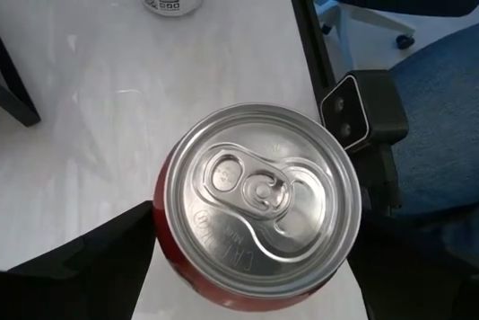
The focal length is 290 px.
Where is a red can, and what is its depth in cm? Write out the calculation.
Position in the image: (258, 201)
Edge pixels: (184, 279), (329, 134)
Size in the image = sqrt((329 - 184)**2 + (279 - 134)**2) = 205 px
Real size ~ 6.0 cm
Distance = focal length * real size / size in the image = 290 * 6.0 / 205 = 8.5 cm
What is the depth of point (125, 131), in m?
0.218
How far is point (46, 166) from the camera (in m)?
0.207
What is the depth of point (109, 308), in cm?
7.3
